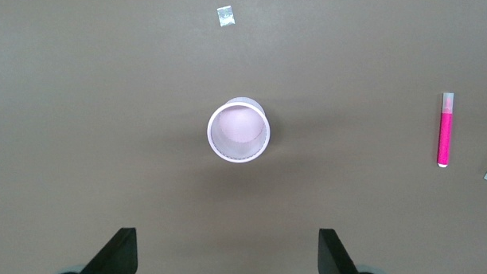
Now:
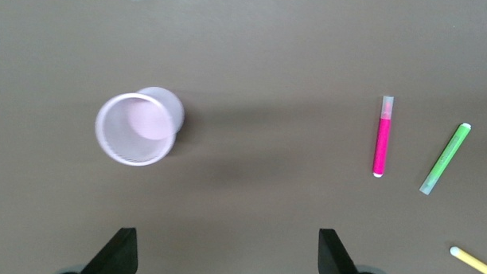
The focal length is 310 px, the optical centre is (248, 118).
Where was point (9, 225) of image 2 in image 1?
[122, 220]
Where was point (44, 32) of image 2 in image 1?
[151, 57]
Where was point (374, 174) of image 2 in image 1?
[439, 164]
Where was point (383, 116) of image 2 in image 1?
[444, 111]
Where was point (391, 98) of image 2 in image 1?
[452, 94]
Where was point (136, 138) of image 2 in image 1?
[231, 141]
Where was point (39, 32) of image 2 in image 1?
[147, 58]
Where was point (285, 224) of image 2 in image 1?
[358, 213]
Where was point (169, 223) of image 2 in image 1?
[255, 216]
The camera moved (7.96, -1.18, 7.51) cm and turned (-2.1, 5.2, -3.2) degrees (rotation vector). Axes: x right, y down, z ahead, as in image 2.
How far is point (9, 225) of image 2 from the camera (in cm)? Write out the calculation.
Same point in image 1: (122, 220)
Lens distortion: small
With the camera's turn undone = (122, 220) rotated by (2.1, -5.2, 3.2) degrees = (84, 203)
Disparity in x = 84 - 9 = 75 px
Pixels from centre = 84 - 248 = -164 px
Depth = (focal length · move right - pixels from centre · move ahead) / disparity = (310 · 7.96 - (-164) · 7.51) / 75 = (2467.6 - (-1231.64)) / 75 = 3699.24 / 75 = 49.3 cm
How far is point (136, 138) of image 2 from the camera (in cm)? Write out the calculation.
Same point in image 1: (231, 141)
Lens distortion: small
With the camera's turn undone = (231, 141) rotated by (2.1, -5.2, 3.2) degrees = (202, 128)
Disparity in x = 202 - 136 = 66 px
Pixels from centre = 202 - 248 = -46 px
Depth = (focal length · move right - pixels from centre · move ahead) / disparity = (310 · 7.96 - (-46) · 7.51) / 66 = (2467.6 - (-345.46)) / 66 = 2813.06 / 66 = 42.6 cm
